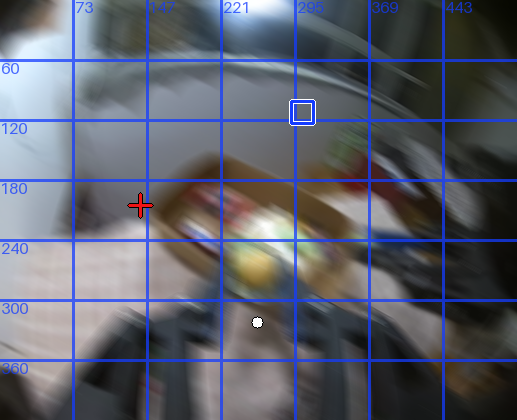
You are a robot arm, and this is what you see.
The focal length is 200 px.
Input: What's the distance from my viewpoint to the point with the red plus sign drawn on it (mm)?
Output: 742 millimeters
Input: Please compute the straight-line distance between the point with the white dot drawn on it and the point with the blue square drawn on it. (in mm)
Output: 721 millimeters
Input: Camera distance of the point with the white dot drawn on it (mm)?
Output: 223 millimeters
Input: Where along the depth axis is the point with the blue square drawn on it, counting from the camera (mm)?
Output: 679 millimeters
